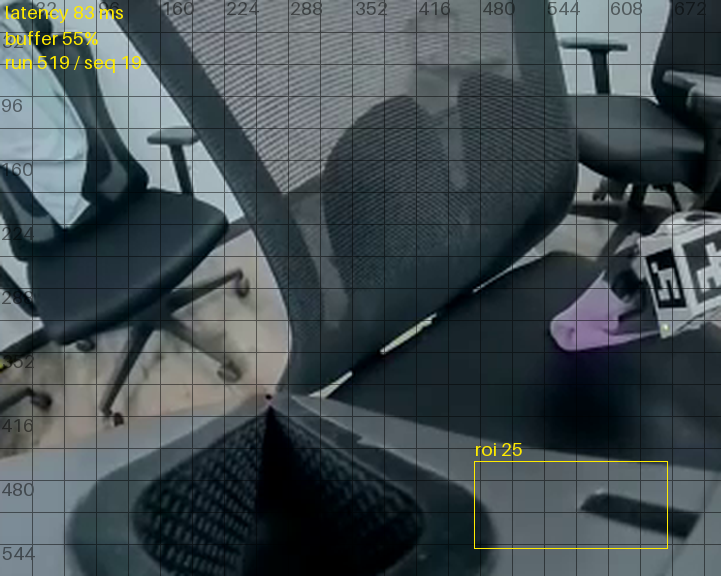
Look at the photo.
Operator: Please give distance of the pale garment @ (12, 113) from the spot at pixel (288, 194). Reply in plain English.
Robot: The distance of the pale garment @ (12, 113) from the spot at pixel (288, 194) is about 0.938 m.
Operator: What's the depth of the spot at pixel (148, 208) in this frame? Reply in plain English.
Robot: The depth of the spot at pixel (148, 208) is 0.868 m.
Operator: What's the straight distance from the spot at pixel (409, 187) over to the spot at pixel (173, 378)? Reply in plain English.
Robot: Between the spot at pixel (409, 187) and the spot at pixel (173, 378), the distance is 0.963 m.
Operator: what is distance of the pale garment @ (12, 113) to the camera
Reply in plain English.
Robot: The pale garment @ (12, 113) lies at roughly 0.548 m from the camera.
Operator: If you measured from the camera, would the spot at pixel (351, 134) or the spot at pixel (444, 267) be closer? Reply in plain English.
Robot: Of the spot at pixel (351, 134) and the spot at pixel (444, 267), the camera is closer to the spot at pixel (351, 134).
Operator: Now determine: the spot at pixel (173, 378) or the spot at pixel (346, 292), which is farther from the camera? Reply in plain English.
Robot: As for the spot at pixel (173, 378) and the spot at pixel (346, 292), the farther away is the spot at pixel (173, 378).
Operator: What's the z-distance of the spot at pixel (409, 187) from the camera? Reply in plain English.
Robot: The spot at pixel (409, 187) sits 0.326 m from the camera.
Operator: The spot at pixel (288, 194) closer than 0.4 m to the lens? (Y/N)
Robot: Y.
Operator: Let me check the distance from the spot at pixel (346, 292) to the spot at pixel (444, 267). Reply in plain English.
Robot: As the crow flies, the spot at pixel (346, 292) to the spot at pixel (444, 267) is 0.124 m.
